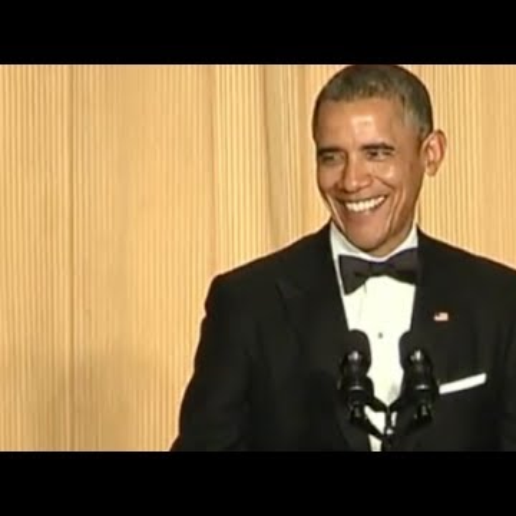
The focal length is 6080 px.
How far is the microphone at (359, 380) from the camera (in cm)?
810.7
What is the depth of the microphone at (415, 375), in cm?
810.7
